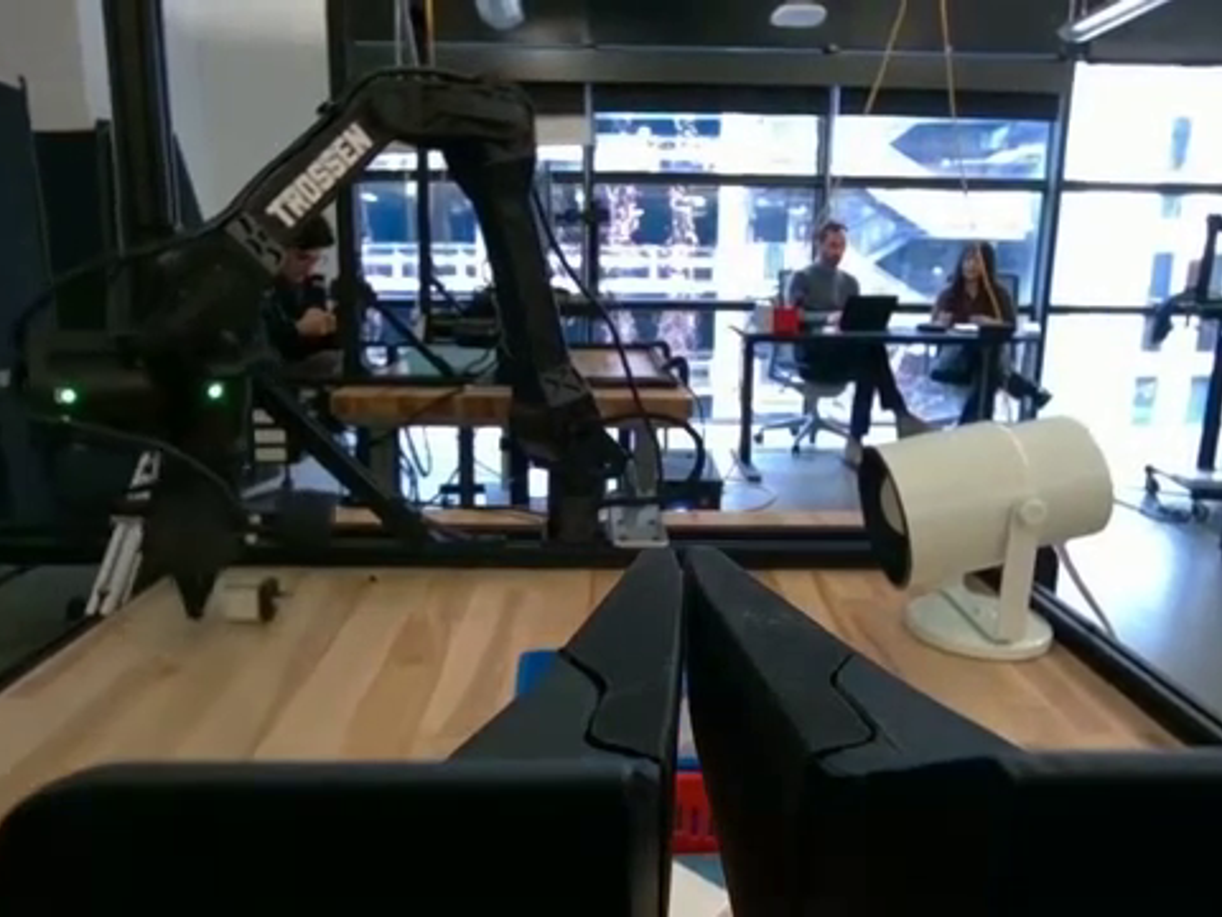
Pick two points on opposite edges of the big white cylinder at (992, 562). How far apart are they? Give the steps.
Actual size ≈ 16.7 cm
Opposite edges: (981, 423), (1001, 659)
Size in pixels = sqrt((1001 - 981)^2 + (659 - 423)^2) = 237 px
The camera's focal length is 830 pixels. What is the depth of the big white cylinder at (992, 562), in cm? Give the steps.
Depth = focal length * actual size / size in pixels = 830 * 16.7 / 237 = 58.5 cm
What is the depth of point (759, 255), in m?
4.280
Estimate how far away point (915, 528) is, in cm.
57.0
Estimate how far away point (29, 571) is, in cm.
73.9
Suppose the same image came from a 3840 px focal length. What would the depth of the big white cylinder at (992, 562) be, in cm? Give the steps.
Depth = focal length * actual size / size in pixels = 3840 * 16.7 / 237 = 270.6 cm
